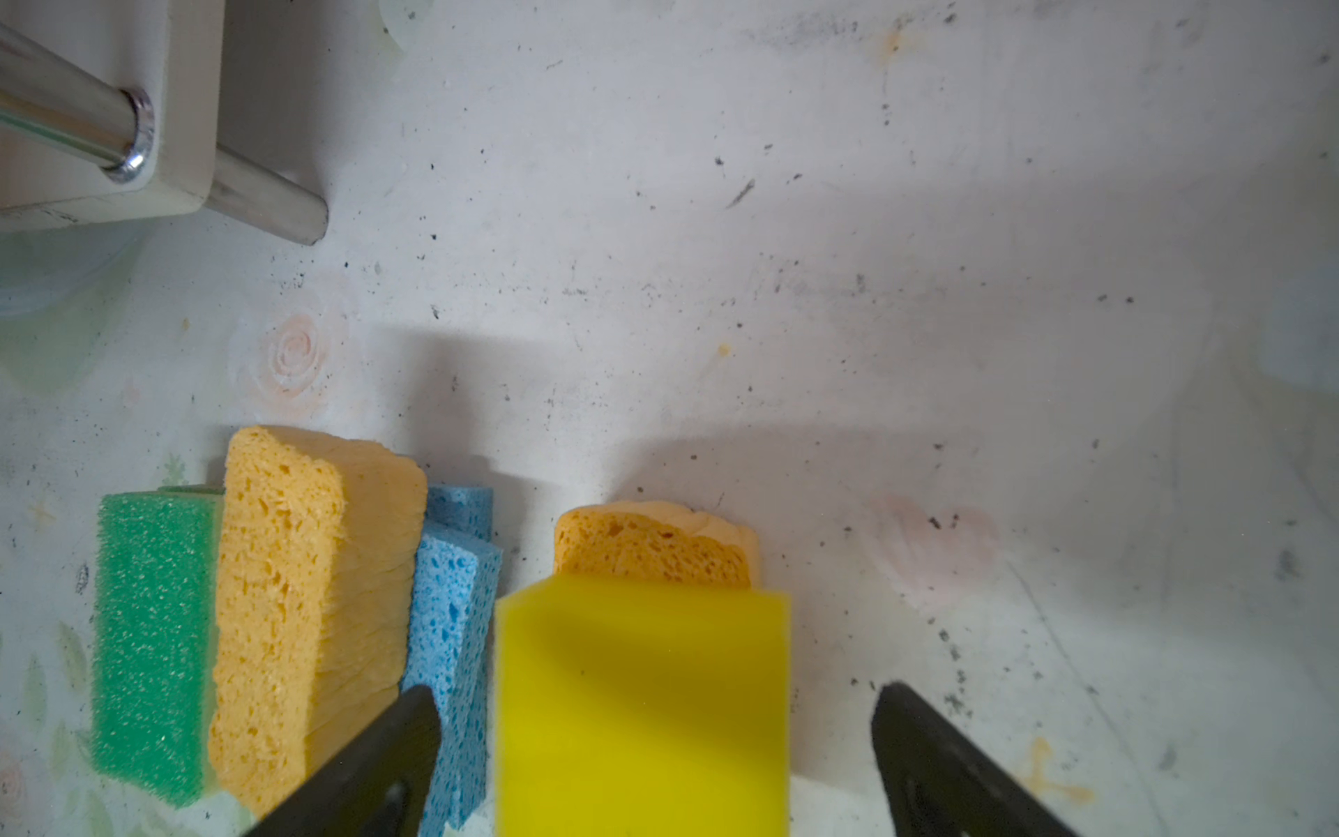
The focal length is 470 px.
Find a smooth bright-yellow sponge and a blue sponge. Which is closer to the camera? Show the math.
Smooth bright-yellow sponge: pixel (644, 672), depth ≈ 10.5 cm
Blue sponge: pixel (457, 565), depth ≈ 15.9 cm
Compare the depths: 10.5 < 15.9
Closer: smooth bright-yellow sponge
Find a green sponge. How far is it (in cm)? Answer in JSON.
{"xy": [155, 527], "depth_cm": 19.4}
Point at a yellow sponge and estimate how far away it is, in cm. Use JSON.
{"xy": [323, 498], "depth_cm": 13.8}
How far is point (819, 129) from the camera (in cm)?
15.3
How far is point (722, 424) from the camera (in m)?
0.162
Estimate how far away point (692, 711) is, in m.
0.101
